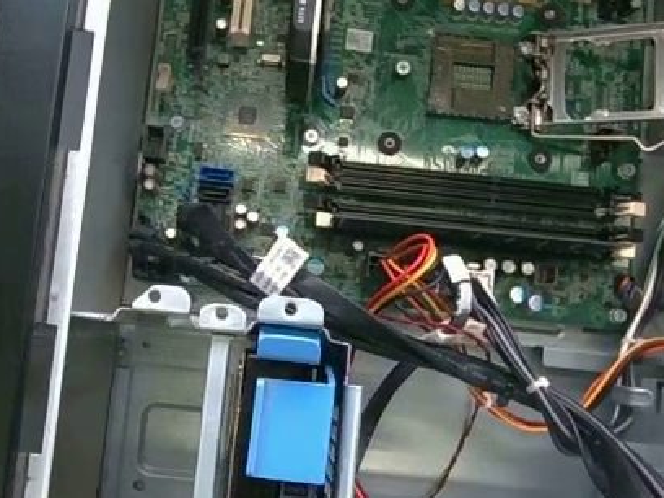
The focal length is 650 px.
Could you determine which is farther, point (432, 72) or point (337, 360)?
point (432, 72)

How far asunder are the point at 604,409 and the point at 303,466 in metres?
0.20

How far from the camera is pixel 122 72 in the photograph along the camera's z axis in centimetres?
26.4

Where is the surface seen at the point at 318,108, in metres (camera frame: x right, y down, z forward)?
(-0.007, -0.069, 0.326)

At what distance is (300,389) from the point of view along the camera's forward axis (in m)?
0.17

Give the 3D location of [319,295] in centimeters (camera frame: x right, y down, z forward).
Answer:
(-0.5, 1.8, 24.2)

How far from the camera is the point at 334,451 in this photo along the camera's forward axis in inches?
6.93

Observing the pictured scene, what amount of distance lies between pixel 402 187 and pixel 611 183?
0.11 metres

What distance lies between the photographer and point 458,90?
333 mm

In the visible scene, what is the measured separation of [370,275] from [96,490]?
0.17 meters

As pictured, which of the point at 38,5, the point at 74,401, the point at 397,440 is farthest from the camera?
the point at 397,440

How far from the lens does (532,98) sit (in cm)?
33.2

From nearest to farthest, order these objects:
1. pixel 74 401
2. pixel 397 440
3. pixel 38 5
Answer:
pixel 38 5
pixel 74 401
pixel 397 440

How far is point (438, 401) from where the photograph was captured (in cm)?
32.9

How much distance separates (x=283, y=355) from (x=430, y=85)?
206mm

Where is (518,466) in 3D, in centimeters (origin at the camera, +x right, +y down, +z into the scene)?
(9.4, 11.0, 32.8)

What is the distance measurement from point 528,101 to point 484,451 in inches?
6.94

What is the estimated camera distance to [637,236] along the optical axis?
31.2cm

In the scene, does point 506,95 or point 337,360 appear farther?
point 506,95

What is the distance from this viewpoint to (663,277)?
0.33 m

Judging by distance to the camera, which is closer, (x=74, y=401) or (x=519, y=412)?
(x=74, y=401)

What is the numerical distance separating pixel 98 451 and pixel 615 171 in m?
0.29

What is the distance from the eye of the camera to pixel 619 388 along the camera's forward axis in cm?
29.7
